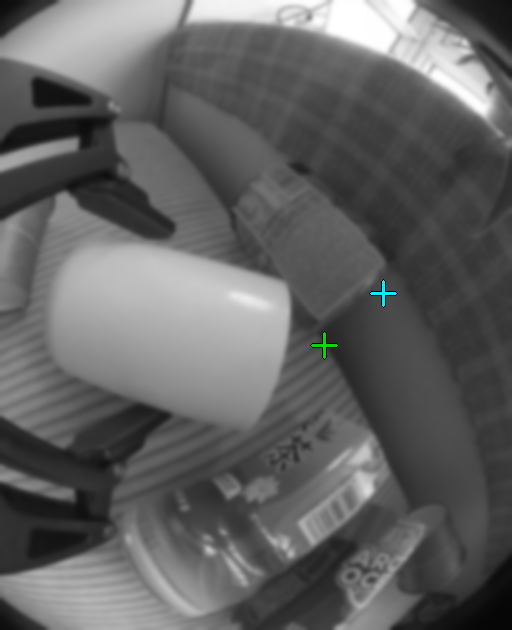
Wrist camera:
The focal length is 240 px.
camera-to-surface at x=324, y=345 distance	17.4cm
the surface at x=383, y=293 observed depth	15.7cm
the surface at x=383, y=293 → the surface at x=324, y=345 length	6.1cm
